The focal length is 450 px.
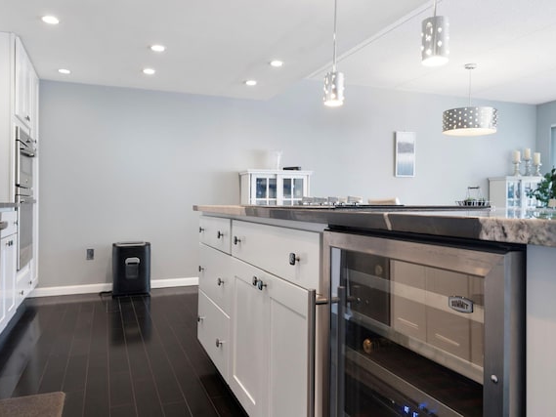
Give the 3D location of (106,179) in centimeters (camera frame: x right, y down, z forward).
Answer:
(-183, -31, 480)

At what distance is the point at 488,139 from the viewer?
21.4 feet

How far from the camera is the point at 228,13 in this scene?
3.00 metres

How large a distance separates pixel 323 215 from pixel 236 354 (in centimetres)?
96

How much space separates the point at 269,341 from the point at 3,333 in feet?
8.32

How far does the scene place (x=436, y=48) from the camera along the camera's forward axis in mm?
1885

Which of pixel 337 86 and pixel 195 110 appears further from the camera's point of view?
pixel 195 110

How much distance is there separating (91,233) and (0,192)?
1.44 metres

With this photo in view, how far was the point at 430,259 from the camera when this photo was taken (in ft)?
2.48

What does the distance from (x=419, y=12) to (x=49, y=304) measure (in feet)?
13.4

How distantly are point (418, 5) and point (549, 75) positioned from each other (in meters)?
3.39

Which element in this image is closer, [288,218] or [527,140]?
[288,218]

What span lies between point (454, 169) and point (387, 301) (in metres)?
5.90

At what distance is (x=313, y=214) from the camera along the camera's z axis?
3.72 ft

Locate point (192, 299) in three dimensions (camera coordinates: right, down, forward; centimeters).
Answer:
(-83, 88, 433)

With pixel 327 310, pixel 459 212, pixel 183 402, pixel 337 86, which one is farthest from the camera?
pixel 337 86

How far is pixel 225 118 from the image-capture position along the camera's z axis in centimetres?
522

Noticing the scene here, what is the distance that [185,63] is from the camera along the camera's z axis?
13.3 ft

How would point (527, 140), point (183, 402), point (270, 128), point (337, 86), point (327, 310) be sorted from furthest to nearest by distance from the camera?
point (527, 140), point (270, 128), point (337, 86), point (183, 402), point (327, 310)

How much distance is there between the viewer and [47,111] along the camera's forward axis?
456cm

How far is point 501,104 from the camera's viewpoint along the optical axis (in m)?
6.62

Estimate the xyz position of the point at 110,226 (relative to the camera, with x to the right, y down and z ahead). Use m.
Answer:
(-1.79, 0.19, 4.82)

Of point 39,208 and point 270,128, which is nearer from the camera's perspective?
point 39,208
